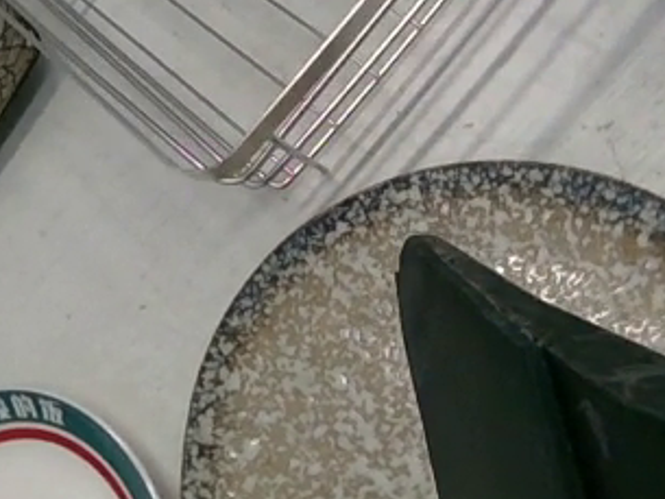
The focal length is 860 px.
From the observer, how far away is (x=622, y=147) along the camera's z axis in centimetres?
38.6

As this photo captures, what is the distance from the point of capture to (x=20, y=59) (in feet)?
1.565

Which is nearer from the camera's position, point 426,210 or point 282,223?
point 426,210

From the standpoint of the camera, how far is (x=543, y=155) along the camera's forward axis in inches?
15.60

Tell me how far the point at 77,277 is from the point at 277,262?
13.1 centimetres

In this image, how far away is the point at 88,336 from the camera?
45.7cm

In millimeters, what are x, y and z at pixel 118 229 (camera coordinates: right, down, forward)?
(-117, -10, 461)

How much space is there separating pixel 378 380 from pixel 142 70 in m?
0.215

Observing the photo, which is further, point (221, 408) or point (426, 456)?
point (221, 408)

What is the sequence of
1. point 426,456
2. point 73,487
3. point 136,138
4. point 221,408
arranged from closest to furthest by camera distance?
point 426,456
point 221,408
point 73,487
point 136,138

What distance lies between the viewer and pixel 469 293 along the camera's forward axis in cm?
11.7

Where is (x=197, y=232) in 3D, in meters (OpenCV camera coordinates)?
(-0.071, -0.009, 0.446)

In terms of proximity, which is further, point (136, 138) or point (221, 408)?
point (136, 138)

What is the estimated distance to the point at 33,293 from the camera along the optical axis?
1.551 feet

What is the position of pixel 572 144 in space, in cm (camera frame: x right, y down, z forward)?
(10.3, -4.7, 39.3)

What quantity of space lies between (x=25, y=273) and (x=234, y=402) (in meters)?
0.157

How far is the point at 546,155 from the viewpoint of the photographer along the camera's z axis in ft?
1.299

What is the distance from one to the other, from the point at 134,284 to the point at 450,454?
34.7 centimetres

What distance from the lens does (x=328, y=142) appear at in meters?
0.430

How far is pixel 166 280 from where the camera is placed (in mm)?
447

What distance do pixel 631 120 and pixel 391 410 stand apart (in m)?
0.162

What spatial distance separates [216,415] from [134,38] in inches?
8.67

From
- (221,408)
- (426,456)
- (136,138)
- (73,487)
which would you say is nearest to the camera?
(426,456)
